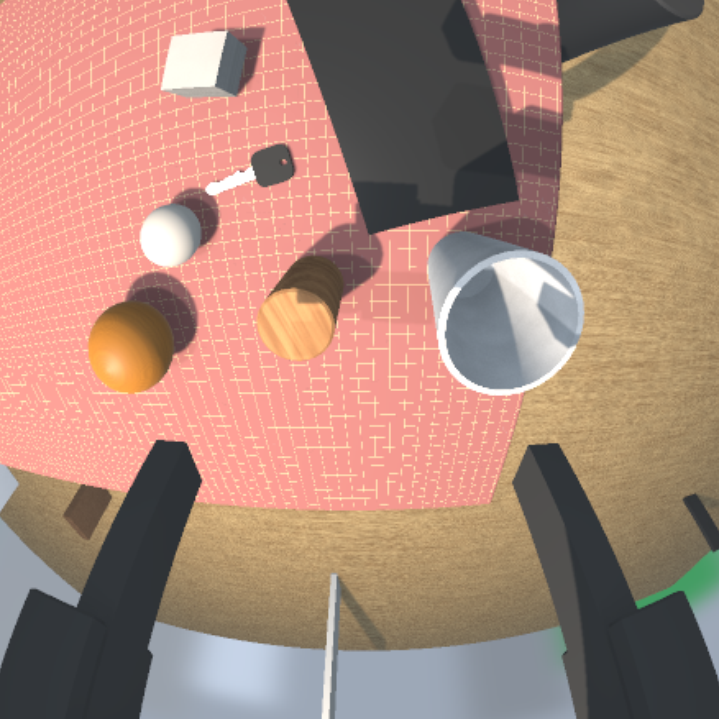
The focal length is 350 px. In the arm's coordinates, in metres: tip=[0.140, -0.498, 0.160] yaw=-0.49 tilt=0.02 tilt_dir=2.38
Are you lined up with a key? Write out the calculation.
Key: at (260, 169)
Spot straight below the gripper: (364, 291)
Gap right in the image ≈ -0.065 m
Gap up in the image ≈ 0.081 m
Image right, in the arm's axes = (cos(yaw), sin(yaw)) = (cos(-0.49), sin(-0.49)) = (0.882, -0.471)
Image up, in the arm's axes = (-sin(yaw), cos(yaw)) = (0.471, 0.882)
Move = gap right × image right + gap up × image up = -0.065 × (0.882, -0.471) + 0.081 × (0.471, 0.882) = (-0.019, 0.102) m
New position = tip + move = (0.140, -0.498) + (-0.019, 0.102) = (0.121, -0.396) m
Distance to move = √((-0.019)² + 0.102²) = 0.104 m
Lined up (within 0.02 m)? 0.104 ≥ 0.02, so no
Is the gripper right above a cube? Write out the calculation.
Cube: at (204, 64)
Spot straight below the gripper: (364, 291)
Gap right in the image ≈ -0.086 m
Gap up in the image ≈ 0.146 m
Image right, in the arm's axes = (cos(yaw), sin(yaw)) = (cos(-0.49), sin(-0.49)) = (0.882, -0.471)
Image up, in the arm's axes = (-sin(yaw), cos(yaw)) = (0.471, 0.882)
Move = gap right × image right + gap up × image up = -0.086 × (0.882, -0.471) + 0.146 × (0.471, 0.882) = (-0.007, 0.169) m
New position = tip + move = (0.140, -0.498) + (-0.007, 0.169) = (0.133, -0.329) m
Distance to move = √((-0.007)² + 0.169²) = 0.169 m
Lined up (within 0.02 m)? 0.169 ≥ 0.02, so no
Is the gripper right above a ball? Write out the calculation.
Ball: at (169, 235)
Spot straight below the gripper: (364, 291)
Gap right in the image ≈ -0.111 m
Gap up in the image ≈ 0.049 m
Image right, in the arm's axes = (cos(yaw), sin(yaw)) = (cos(-0.49), sin(-0.49)) = (0.882, -0.471)
Image up, in the arm's axes = (-sin(yaw), cos(yaw)) = (0.471, 0.882)
Move = gap right × image right + gap up × image up = -0.111 × (0.882, -0.471) + 0.049 × (0.471, 0.882) = (-0.075, 0.095) m
New position = tip + move = (0.140, -0.498) + (-0.075, 0.095) = (0.065, -0.403) m
Distance to move = √((-0.075)² + 0.095²) = 0.121 m
Lined up (within 0.02 m)? 0.121 ≥ 0.02, so no
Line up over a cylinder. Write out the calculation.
Cylinder: at (302, 309)
Spot straight below the gripper: (364, 291)
Gap right in the image ≈ -0.028 m
Gap up in the image ≈ 0.014 m, ignoring height (the point only appears below the landing spot because of the viewpoint)
Image right, in the arm's axes = (cos(yaw), sin(yaw)) = (cos(-0.49), sin(-0.49)) = (0.882, -0.471)
Image up, in the arm's axes = (-sin(yaw), cos(yaw)) = (0.471, 0.882)
Move = gap right × image right + gap up × image up = -0.028 × (0.882, -0.471) + 0.014 × (0.471, 0.882) = (-0.018, 0.026) m
New position = tip + move = (0.140, -0.498) + (-0.018, 0.026) = (0.122, -0.472) m
Distance to move = √((-0.018)² + 0.026²) = 0.032 m
Lined up to begin with (within 0.02 m)? 0.032 ≥ 0.02, so no
